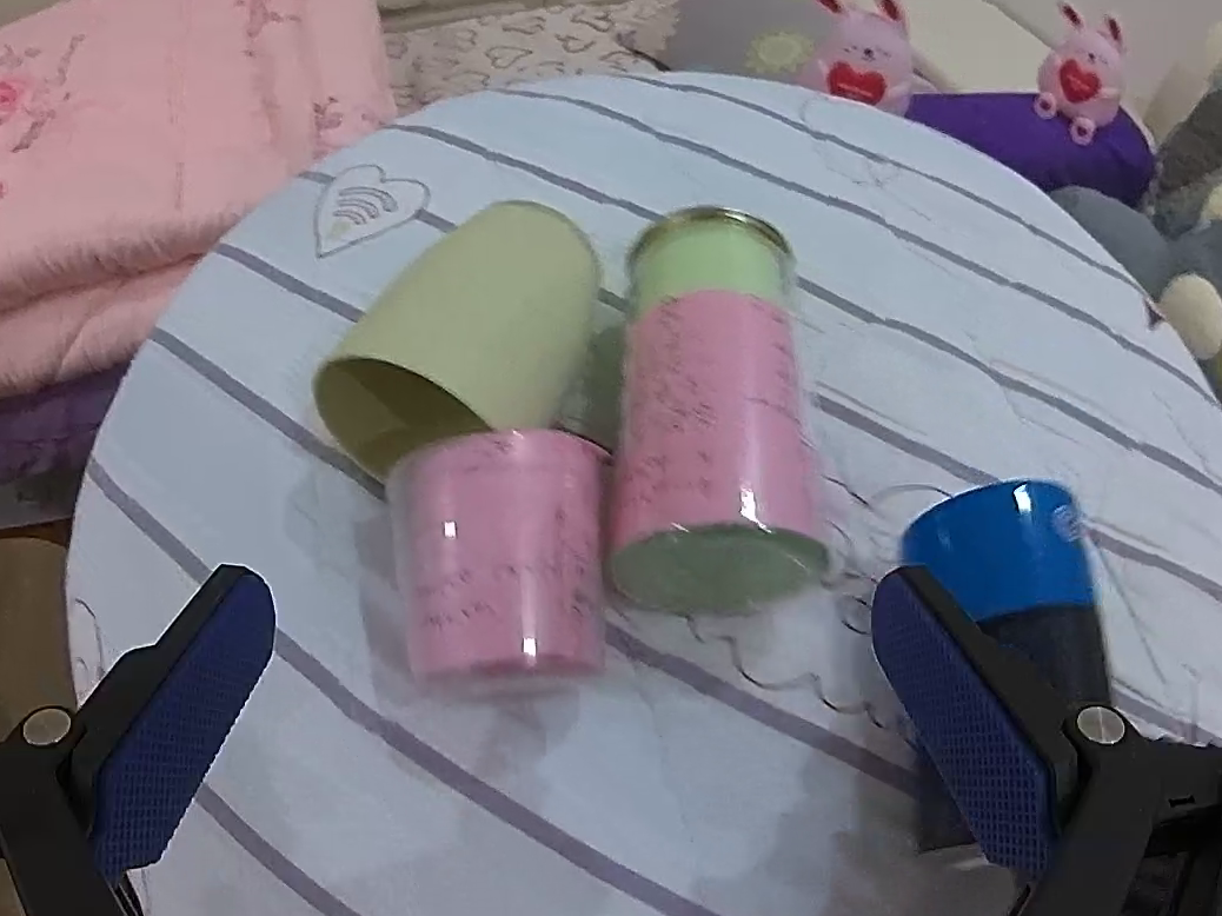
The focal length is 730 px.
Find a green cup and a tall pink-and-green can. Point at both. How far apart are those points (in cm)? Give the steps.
Green cup: at (462, 337), depth ≈ 22.0 cm
Tall pink-and-green can: at (721, 431), depth ≈ 20.4 cm
Difference in the image plane ≈ 8.1 cm
Depth difference = 22.0 - 20.4 = 1.6 cm
Straight-line distance = √(difference in the image plane² + depth difference²) = √(8.1² + 1.6²) = 8.3 cm
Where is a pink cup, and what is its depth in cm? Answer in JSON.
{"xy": [503, 572], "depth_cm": 18.6}
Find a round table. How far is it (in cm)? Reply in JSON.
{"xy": [997, 319], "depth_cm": 31.5}
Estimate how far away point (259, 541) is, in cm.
24.8
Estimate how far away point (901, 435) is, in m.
0.276
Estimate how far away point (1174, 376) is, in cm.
29.0
